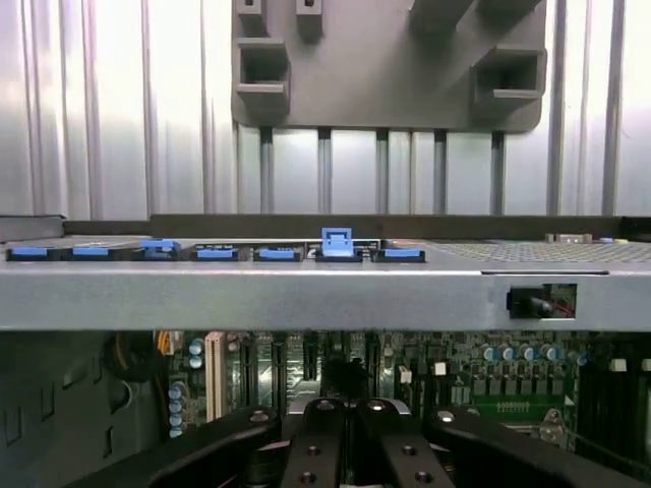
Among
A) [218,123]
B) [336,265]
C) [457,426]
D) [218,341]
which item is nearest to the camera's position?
[457,426]

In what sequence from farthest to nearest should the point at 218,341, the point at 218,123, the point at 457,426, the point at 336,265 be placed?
the point at 218,123 > the point at 218,341 > the point at 336,265 > the point at 457,426

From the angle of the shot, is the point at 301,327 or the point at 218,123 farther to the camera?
the point at 218,123

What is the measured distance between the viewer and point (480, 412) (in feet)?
0.873

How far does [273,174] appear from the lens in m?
0.275

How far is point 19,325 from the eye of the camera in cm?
10.9

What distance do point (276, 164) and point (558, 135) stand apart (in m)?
0.196

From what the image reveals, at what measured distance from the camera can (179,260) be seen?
4.97 inches

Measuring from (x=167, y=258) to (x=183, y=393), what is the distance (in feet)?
0.557

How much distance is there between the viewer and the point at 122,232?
10.59 inches

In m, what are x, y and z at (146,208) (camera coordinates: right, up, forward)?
(-0.121, 0.027, 0.272)

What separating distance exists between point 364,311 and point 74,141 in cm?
25.5

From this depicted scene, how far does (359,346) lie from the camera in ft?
0.864

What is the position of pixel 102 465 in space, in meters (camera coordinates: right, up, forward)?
(-0.113, -0.111, 0.202)

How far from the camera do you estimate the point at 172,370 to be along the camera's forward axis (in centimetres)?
26.4

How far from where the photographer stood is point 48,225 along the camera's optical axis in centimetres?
25.1

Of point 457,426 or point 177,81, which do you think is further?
point 177,81

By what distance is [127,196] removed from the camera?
27.1cm

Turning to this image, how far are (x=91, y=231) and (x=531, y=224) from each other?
29.3cm

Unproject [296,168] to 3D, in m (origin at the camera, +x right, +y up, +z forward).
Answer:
(-0.019, 0.055, 0.275)

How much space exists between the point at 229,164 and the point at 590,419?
0.979ft

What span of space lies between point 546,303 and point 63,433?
0.196m

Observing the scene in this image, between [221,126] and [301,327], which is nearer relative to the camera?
[301,327]
